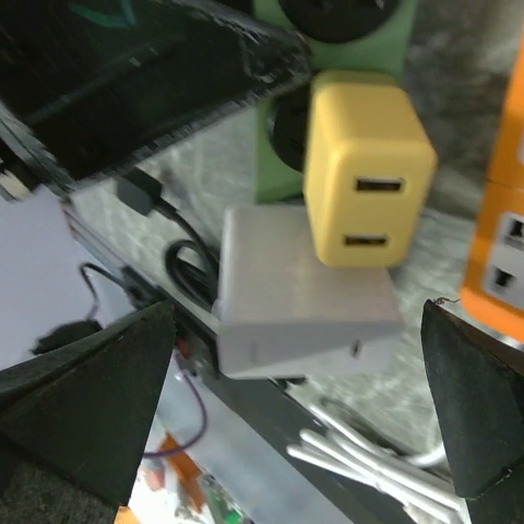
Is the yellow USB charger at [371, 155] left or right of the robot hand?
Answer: right
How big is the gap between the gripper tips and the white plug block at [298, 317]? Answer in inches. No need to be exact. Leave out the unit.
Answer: 1
